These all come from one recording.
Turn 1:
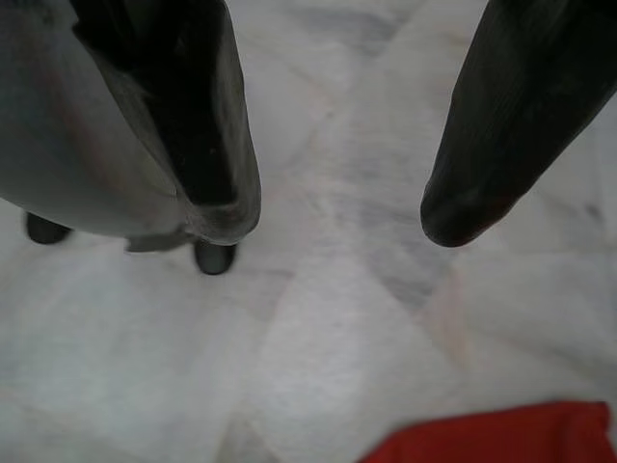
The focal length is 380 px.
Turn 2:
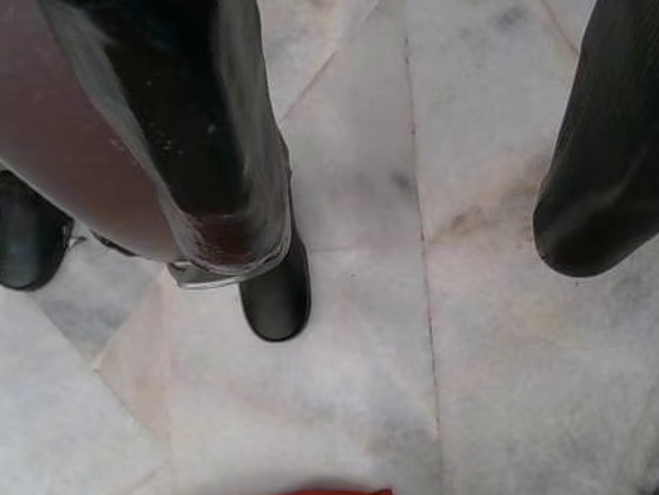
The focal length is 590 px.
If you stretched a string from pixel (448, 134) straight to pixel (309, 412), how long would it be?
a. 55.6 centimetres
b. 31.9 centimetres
b. 31.9 centimetres
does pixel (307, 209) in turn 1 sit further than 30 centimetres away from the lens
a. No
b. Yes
b. Yes
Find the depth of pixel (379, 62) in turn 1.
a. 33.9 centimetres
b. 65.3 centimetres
b. 65.3 centimetres
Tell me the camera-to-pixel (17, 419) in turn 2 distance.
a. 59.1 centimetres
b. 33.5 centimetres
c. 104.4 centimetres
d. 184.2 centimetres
a. 59.1 centimetres
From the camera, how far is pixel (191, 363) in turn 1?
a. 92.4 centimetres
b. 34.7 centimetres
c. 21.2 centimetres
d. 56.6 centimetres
d. 56.6 centimetres
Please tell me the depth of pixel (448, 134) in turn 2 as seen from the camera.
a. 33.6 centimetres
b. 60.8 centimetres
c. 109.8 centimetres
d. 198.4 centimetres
b. 60.8 centimetres
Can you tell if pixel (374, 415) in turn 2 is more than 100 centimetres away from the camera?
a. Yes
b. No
b. No
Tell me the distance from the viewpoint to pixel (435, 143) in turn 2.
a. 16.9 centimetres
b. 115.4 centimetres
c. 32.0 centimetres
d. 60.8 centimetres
d. 60.8 centimetres
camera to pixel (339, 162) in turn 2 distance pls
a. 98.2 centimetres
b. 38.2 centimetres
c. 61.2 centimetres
c. 61.2 centimetres
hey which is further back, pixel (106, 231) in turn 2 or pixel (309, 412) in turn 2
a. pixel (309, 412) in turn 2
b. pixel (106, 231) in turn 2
a. pixel (309, 412) in turn 2
